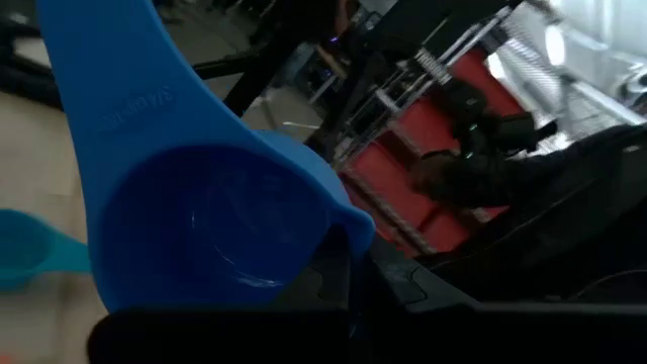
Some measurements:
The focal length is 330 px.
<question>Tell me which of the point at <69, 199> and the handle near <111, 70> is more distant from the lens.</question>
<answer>The farther one is the point at <69, 199>.</answer>
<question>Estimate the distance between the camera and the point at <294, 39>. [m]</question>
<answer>Maybe 0.53 metres.</answer>
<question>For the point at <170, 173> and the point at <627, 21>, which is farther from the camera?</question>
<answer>The point at <627, 21> is the more distant one.</answer>
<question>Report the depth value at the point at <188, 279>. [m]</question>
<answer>Roughly 0.13 metres.</answer>
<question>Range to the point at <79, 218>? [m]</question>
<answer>0.40 metres or so.</answer>
